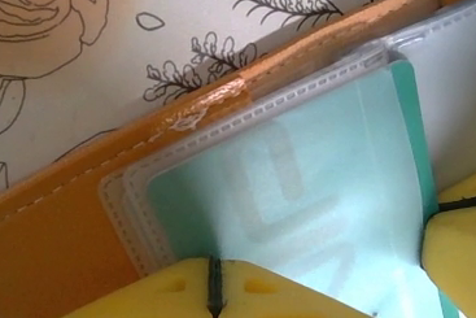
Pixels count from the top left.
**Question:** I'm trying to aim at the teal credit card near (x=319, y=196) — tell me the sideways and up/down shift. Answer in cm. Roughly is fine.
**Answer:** right 2 centimeters / up 1 centimeter

